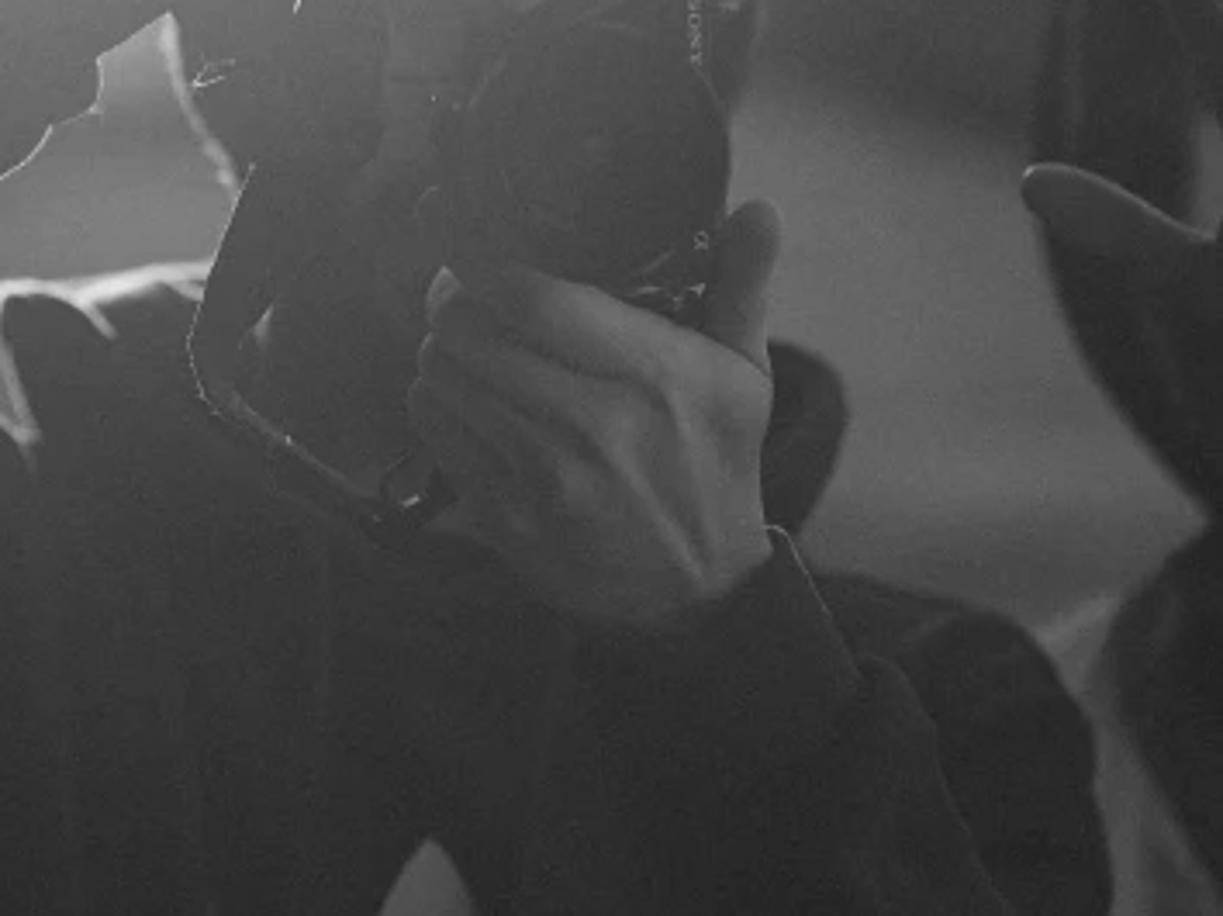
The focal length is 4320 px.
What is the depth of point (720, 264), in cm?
123.9
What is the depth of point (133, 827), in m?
1.383
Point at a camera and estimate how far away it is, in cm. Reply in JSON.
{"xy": [502, 174], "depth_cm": 122.9}
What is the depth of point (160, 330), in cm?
141.9
